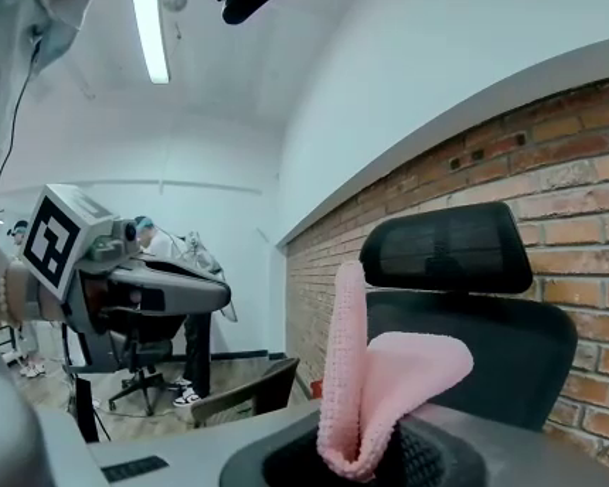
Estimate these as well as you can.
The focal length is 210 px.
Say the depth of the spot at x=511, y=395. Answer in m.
Measured from the camera, the spot at x=511, y=395 is 0.204 m away.
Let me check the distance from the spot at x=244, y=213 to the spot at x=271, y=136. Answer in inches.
Going straight from the spot at x=244, y=213 to the spot at x=271, y=136 covers 48.1 in.
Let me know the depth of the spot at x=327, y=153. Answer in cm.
The range from the camera to the spot at x=327, y=153 is 119.6 cm.
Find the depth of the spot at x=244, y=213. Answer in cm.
The z-distance from the camera to the spot at x=244, y=213 is 292.2 cm.
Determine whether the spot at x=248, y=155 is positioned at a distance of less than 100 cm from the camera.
no
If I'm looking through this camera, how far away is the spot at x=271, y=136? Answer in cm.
The z-distance from the camera to the spot at x=271, y=136 is 317.8 cm.
